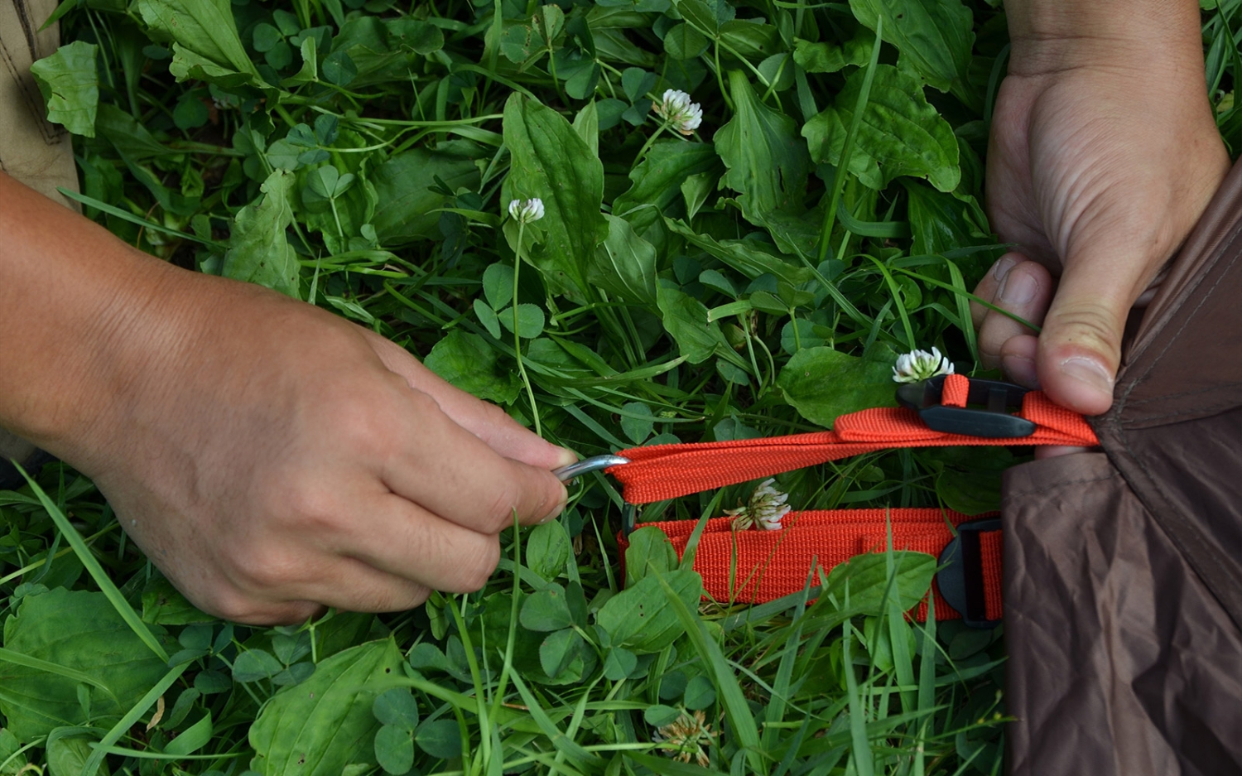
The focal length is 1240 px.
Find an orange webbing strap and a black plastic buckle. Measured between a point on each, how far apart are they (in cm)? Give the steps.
Orange webbing strap: at (822, 445), depth ≈ 35.1 cm
Black plastic buckle: at (969, 415), depth ≈ 33.8 cm
Gap in the image plane ≈ 3.9 cm
Depth gap = 35.1 − 33.8 = 1.3 cm
Total distance = √(gap in the image plane² + depth gap²) = √(3.9² + 1.3²) = 4.1 cm
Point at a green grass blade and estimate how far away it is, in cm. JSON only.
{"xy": [849, 144], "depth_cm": 38.7}
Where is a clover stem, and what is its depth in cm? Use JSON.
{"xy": [516, 330], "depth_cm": 36.5}
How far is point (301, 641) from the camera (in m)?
0.358
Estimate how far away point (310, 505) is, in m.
0.310
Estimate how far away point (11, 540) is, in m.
0.387
